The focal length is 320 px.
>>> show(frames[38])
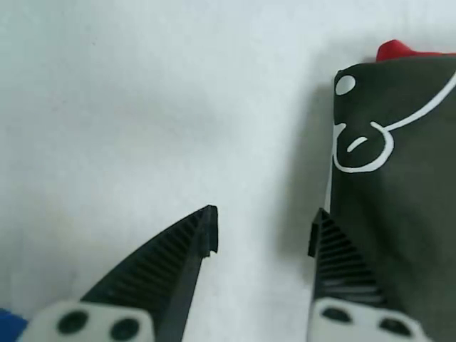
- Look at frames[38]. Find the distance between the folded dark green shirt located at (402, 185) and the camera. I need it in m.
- 0.141 metres
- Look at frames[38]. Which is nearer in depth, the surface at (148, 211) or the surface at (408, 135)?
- The surface at (408, 135)
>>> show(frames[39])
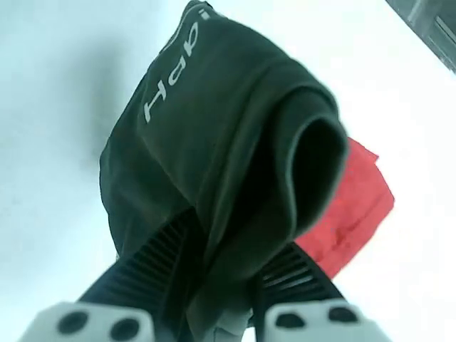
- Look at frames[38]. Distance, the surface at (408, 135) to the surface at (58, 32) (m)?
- 0.195 metres
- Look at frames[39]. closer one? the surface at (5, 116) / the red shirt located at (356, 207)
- The surface at (5, 116)
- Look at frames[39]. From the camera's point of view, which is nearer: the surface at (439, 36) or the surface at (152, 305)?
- The surface at (152, 305)
